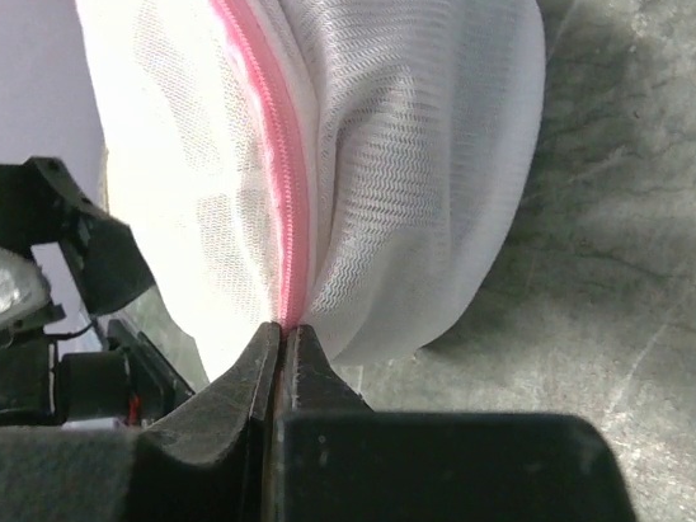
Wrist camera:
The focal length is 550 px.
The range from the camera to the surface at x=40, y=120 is 0.67 m.
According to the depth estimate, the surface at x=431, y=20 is 0.13 m from the camera.
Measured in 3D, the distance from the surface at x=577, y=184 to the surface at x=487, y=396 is 0.08 m.
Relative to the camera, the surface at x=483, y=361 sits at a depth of 0.20 m.
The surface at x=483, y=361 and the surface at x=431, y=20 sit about 0.12 m from each other.
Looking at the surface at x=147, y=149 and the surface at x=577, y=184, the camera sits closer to the surface at x=147, y=149.
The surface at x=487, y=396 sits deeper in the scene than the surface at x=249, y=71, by 0.07 m.
